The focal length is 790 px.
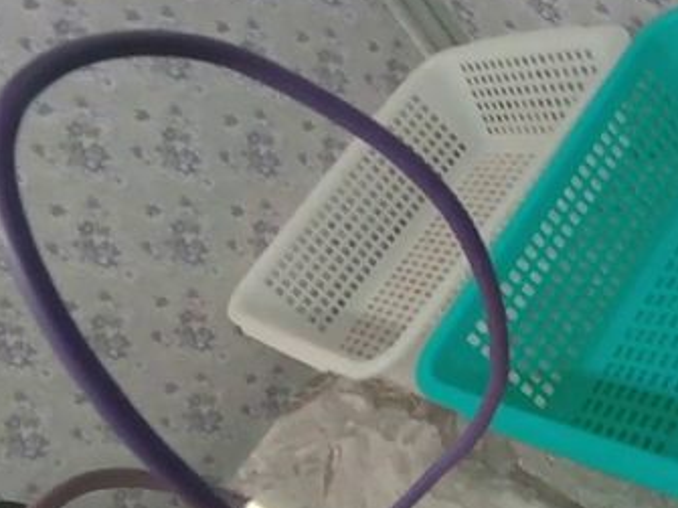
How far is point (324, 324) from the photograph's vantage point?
0.77 meters

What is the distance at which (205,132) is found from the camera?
0.76 meters

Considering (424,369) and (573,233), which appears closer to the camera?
(424,369)

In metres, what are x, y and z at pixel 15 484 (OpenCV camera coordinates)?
(-0.292, 0.208, 0.691)

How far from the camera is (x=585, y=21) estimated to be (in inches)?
29.19

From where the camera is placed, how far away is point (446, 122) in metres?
0.82

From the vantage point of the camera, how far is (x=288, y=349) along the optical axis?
618 millimetres

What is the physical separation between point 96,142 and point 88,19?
4.16 inches

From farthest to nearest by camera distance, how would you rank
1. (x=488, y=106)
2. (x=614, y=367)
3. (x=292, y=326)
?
(x=488, y=106) → (x=292, y=326) → (x=614, y=367)

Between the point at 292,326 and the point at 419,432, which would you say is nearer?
the point at 419,432

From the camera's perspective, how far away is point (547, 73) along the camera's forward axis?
27.93 inches

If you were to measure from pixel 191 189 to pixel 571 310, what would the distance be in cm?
37.7

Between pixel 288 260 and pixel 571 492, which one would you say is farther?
pixel 288 260

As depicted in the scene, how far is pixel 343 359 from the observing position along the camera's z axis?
55.8cm

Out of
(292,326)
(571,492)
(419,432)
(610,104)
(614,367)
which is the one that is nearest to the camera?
(571,492)

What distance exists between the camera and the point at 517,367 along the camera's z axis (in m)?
0.53

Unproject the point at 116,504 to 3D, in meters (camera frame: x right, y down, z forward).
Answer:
(-0.215, 0.243, 0.745)

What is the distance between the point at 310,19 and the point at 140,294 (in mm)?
322

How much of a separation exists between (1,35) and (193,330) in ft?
1.03

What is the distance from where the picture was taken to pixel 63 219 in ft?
2.27

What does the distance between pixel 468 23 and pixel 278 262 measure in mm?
336

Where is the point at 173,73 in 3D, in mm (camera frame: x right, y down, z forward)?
(-153, -165, 733)

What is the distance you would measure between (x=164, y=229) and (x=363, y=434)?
268 millimetres
